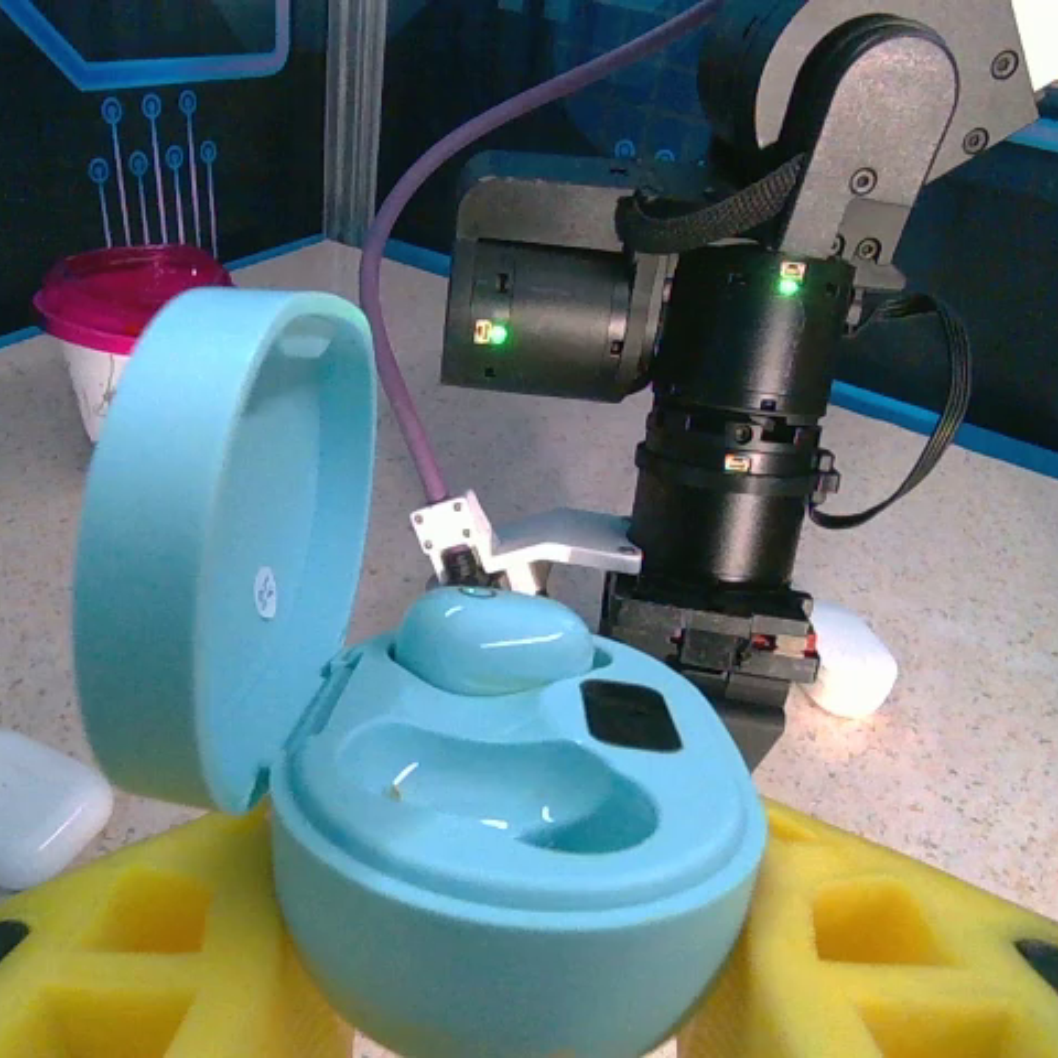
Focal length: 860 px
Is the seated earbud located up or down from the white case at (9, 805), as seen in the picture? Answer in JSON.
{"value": "up"}
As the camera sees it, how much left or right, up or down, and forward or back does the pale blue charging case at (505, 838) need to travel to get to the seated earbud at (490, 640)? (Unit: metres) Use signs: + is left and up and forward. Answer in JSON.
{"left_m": 0.001, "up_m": 0.010, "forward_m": 0.024}
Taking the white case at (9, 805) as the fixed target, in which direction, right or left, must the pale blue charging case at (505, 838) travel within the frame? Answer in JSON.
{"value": "left"}
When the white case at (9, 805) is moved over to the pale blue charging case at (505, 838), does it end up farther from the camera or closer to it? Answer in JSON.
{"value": "closer"}
